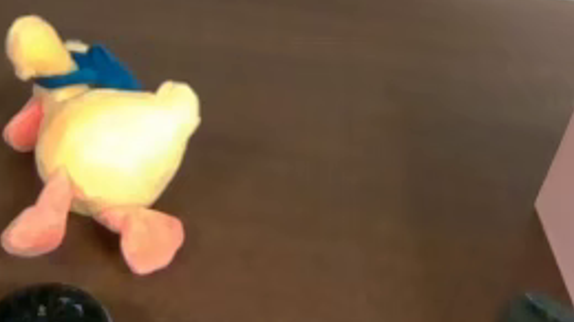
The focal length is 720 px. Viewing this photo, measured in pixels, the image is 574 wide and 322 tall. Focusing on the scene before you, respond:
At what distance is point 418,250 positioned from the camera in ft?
1.191

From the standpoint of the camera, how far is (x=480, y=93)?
0.484m

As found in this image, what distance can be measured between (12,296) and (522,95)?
13.68 inches

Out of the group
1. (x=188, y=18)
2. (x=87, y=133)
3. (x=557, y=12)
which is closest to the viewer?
(x=87, y=133)

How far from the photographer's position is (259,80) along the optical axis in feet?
1.520

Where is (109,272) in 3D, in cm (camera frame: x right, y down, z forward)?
(-8.0, 5.0, 32.2)

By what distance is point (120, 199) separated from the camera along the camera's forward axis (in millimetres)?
321

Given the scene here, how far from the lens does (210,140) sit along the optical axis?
1.340 ft

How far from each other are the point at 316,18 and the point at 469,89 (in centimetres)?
12.3

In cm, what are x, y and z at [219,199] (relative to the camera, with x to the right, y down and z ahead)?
(-3.5, 1.9, 37.0)

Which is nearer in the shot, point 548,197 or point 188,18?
point 548,197

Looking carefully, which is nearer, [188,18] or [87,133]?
[87,133]

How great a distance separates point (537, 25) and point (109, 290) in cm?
40.3

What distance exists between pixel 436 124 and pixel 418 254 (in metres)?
0.114

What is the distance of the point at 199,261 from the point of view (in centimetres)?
33.5

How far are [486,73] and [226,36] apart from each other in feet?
0.576

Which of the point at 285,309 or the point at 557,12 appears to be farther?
the point at 557,12

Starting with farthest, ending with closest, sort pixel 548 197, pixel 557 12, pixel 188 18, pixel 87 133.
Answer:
1. pixel 557 12
2. pixel 188 18
3. pixel 548 197
4. pixel 87 133

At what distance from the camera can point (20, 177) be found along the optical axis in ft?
1.182

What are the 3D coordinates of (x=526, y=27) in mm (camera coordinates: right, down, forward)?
(176, -102, 567)

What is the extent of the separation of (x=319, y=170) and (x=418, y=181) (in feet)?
0.172

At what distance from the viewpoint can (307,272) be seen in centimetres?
34.1

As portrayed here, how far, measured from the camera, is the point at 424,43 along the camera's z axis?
530mm
